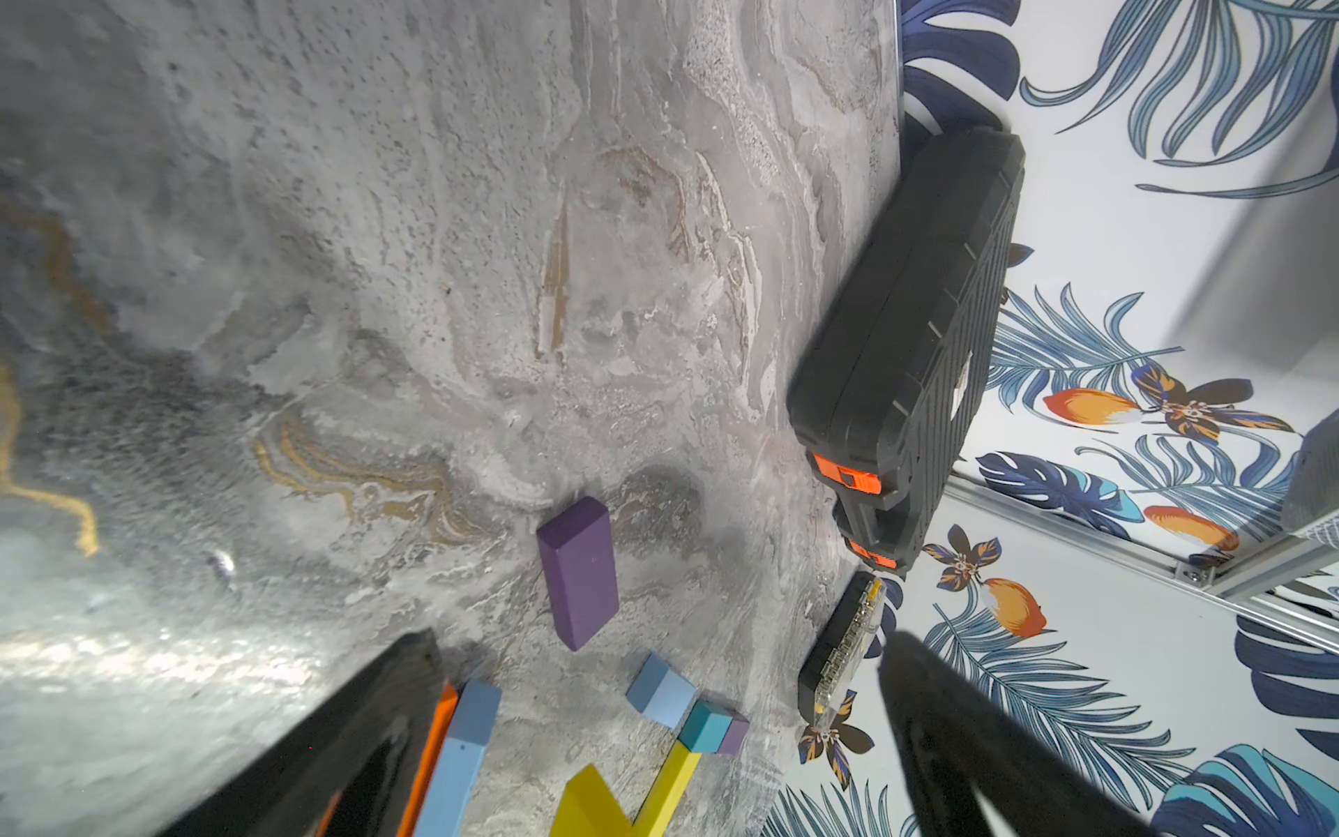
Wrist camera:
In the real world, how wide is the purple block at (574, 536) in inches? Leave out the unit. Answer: 1.3
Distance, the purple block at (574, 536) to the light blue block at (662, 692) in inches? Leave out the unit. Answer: 6.5
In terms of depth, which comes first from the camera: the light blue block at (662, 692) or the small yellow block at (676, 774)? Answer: light blue block
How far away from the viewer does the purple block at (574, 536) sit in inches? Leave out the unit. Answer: 7.5
